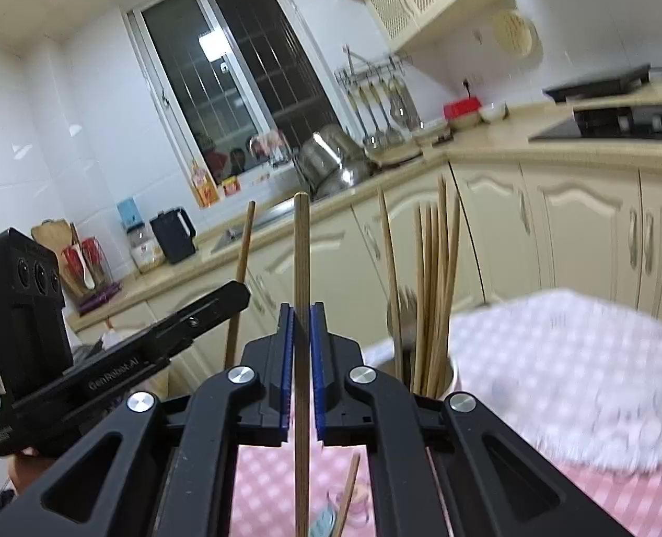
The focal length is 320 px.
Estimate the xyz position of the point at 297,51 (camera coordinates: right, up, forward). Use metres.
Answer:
(-0.168, 1.197, 1.490)

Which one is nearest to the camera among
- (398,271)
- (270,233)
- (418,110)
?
(270,233)

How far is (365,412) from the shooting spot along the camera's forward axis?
0.074m

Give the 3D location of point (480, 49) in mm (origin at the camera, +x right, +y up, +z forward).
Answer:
(787, 1054, 1212)

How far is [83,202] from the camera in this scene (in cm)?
125.2

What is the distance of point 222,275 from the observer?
112.5 cm

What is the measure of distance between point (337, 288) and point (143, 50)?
1693 millimetres

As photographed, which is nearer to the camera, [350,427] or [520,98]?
[350,427]

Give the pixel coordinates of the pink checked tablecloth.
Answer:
(610, 506)

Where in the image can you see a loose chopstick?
(341, 516)

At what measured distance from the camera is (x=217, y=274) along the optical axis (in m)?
1.121

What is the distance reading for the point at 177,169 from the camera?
1.482m

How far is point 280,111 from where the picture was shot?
5.216 feet

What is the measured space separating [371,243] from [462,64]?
3.918 ft

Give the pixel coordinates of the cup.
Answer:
[449,378]

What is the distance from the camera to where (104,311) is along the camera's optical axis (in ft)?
3.564

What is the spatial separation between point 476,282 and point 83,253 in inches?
68.47

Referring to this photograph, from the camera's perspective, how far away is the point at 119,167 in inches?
54.53

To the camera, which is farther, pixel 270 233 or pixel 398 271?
pixel 398 271

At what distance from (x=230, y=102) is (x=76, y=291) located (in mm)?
1251
